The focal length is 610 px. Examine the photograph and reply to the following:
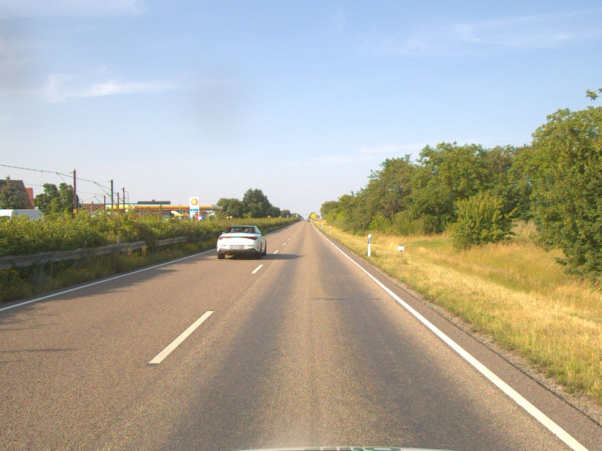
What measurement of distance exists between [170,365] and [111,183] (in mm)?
74017

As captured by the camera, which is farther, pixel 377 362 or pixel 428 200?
pixel 428 200

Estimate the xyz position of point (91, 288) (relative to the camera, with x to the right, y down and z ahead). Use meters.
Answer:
(-4.85, 1.40, 14.29)

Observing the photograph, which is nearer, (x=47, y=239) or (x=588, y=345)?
(x=588, y=345)

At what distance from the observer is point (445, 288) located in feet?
46.1

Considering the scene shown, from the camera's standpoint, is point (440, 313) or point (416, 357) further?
point (440, 313)

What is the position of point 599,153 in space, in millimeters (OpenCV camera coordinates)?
(10826, -2472, 21650)

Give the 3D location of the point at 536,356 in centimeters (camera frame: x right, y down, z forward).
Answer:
(278, 147, 709)

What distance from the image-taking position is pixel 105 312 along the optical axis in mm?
10439

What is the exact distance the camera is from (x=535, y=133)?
204 ft

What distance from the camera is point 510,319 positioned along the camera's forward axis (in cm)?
978

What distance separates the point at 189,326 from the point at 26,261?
6.88 m

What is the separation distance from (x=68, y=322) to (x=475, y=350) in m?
6.07

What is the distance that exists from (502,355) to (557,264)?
20.5m

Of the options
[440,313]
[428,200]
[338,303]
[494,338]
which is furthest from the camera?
[428,200]

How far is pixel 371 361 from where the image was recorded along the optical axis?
22.2 ft

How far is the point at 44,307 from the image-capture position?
10935 mm

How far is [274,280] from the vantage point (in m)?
16.5

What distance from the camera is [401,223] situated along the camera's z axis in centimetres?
6457

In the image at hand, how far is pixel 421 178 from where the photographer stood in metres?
71.9

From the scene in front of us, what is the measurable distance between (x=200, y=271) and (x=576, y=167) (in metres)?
14.0

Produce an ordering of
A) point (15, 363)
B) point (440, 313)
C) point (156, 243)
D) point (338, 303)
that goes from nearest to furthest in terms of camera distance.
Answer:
point (15, 363), point (440, 313), point (338, 303), point (156, 243)

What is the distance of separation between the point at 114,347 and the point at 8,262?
7118 millimetres
